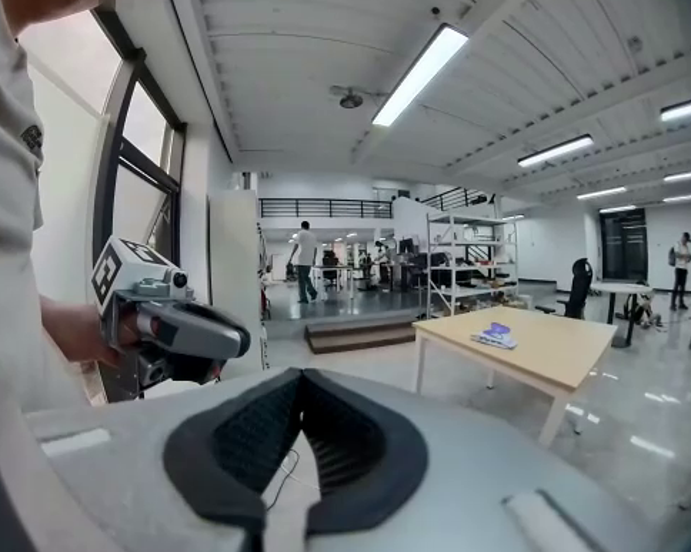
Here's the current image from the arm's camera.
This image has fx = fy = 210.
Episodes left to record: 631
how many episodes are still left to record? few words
631 episodes
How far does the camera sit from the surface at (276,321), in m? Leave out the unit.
3.32
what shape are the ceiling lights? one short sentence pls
The ceiling lights are long, thin rectangles.
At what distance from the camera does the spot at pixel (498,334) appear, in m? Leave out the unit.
1.04
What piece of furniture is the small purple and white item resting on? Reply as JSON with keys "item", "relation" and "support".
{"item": "small purple and white item", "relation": "on", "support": "wooden-topped table"}
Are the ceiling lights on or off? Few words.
They're on.
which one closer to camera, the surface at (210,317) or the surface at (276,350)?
surface at (210,317)
